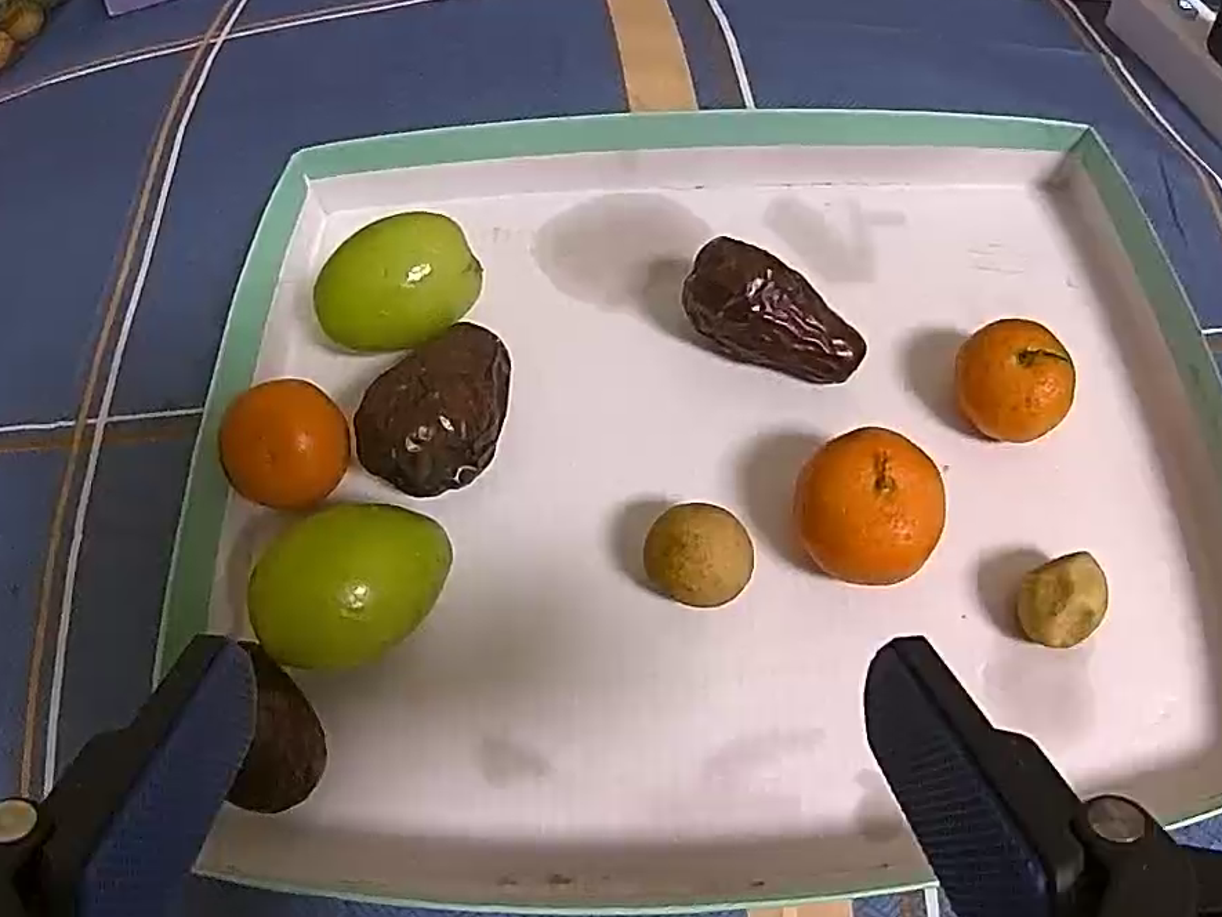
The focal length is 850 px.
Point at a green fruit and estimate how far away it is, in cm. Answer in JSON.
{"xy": [354, 573], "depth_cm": 19.0}
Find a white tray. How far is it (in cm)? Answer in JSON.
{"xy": [576, 742], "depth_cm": 19.5}
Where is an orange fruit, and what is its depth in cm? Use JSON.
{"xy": [869, 492], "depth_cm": 18.7}
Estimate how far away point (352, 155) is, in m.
0.28
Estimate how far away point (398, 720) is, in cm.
20.2
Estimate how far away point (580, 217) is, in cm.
28.2
